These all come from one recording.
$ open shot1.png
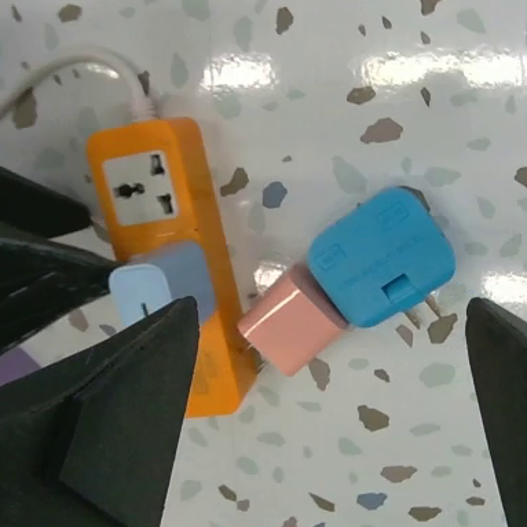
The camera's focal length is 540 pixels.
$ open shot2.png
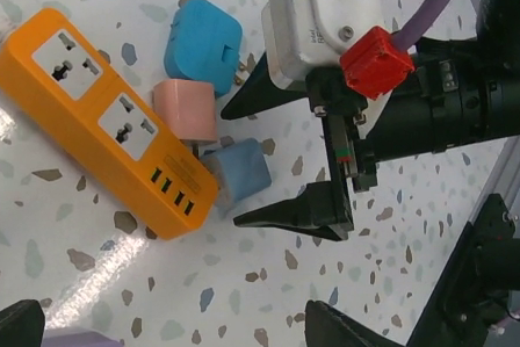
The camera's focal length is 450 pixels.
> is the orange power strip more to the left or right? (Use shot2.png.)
left
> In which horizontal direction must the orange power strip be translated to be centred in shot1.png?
right
